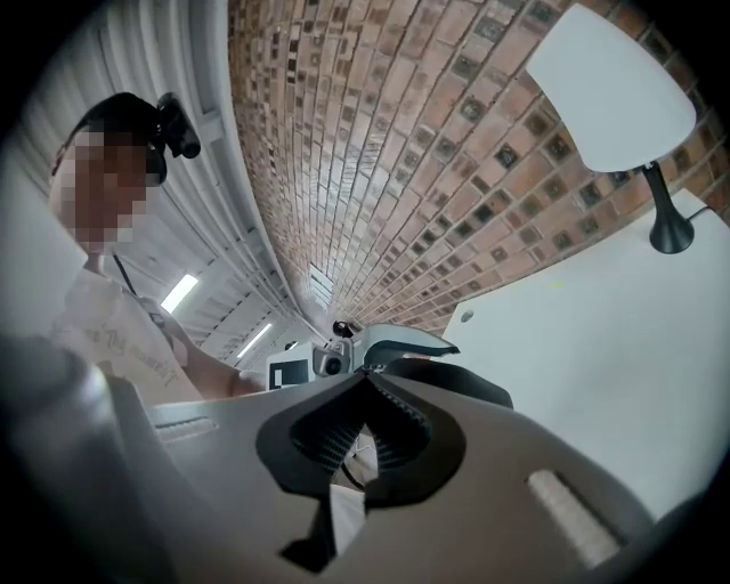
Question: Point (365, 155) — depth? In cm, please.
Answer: 46.5cm.

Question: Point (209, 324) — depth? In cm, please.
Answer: 255.9cm.

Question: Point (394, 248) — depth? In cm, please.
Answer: 70.3cm.

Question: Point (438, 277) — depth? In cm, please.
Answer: 65.7cm.

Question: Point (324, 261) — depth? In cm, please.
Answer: 127.4cm.

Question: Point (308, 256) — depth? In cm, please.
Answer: 140.9cm.

